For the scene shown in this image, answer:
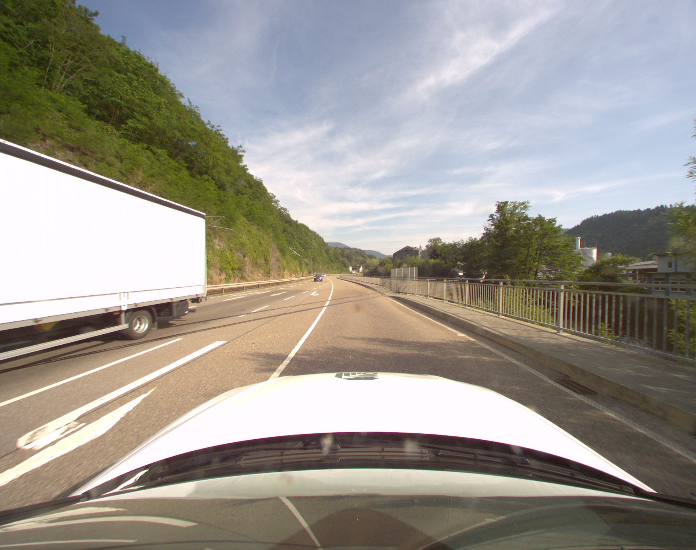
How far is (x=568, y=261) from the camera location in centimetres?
4268

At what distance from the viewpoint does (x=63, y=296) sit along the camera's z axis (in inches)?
183

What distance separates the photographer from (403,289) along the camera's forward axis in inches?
849

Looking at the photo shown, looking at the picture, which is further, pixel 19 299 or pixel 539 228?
pixel 539 228

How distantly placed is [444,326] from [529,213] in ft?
206

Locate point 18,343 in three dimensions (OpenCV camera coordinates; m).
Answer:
(-5.73, 1.19, 4.46)

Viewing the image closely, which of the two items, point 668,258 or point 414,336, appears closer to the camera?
point 668,258

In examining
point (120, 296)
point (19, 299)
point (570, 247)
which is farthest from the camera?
point (570, 247)

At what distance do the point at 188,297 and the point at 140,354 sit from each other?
2986 millimetres

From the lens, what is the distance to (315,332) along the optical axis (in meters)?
7.11

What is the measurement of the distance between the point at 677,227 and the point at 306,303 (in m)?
13.0

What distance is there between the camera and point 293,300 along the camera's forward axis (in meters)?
16.0

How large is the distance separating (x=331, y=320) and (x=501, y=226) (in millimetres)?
53992

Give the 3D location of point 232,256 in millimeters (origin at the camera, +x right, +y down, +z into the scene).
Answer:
(-16641, -2294, 36138)

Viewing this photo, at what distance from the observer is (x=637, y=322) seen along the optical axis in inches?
172

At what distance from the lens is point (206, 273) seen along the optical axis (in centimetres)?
908

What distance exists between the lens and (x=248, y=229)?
4922cm

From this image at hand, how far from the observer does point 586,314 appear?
5.22 meters

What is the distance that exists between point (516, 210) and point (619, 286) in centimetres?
6120

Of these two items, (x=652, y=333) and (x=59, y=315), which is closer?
(x=652, y=333)

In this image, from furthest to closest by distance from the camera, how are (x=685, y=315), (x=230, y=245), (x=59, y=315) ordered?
(x=230, y=245)
(x=59, y=315)
(x=685, y=315)

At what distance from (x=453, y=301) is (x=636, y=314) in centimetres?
741

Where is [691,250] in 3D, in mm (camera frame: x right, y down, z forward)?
(4812, -320, 3697)
